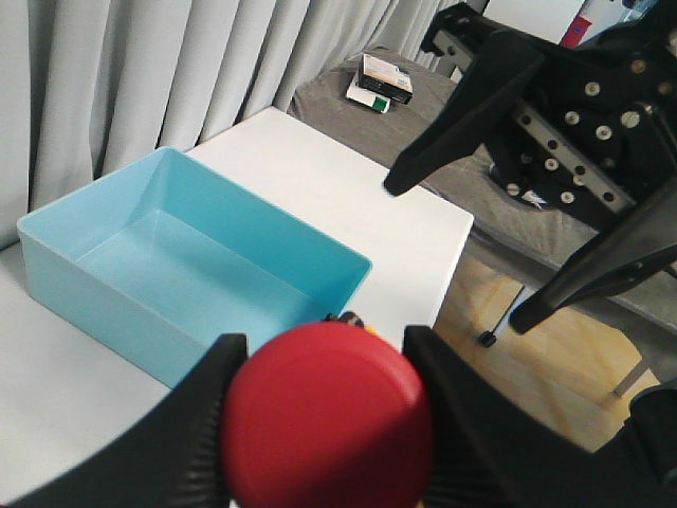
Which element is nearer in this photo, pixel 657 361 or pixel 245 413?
pixel 245 413

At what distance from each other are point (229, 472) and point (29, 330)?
0.530 m

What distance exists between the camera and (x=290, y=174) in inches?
35.96

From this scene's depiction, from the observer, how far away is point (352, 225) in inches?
34.05

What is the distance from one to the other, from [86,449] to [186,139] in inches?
19.75

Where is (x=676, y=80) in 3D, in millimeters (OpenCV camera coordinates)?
(117, -52, 181)

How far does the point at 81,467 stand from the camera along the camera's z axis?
0.227 ft

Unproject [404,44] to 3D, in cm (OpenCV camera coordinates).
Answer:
(21.0, -59.0, 165.3)

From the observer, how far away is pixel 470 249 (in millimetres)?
1061

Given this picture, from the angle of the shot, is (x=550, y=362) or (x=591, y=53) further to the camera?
(x=550, y=362)

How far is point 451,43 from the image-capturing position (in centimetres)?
22.5

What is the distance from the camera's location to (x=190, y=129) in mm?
826

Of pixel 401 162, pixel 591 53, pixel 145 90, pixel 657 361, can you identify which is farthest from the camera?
pixel 657 361

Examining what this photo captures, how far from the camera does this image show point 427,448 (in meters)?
0.091

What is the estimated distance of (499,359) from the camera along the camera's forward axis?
178.0 cm

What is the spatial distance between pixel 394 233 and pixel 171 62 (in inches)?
17.36

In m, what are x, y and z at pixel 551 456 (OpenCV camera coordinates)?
(0.028, 0.030, 0.069)

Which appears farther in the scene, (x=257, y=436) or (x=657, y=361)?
(x=657, y=361)

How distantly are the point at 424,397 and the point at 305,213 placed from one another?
2.472 ft

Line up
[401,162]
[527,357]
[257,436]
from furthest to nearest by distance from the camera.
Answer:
[527,357]
[401,162]
[257,436]

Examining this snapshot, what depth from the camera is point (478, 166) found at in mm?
1202

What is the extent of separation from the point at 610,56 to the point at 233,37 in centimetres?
68.9

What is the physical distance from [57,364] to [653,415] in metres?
0.586
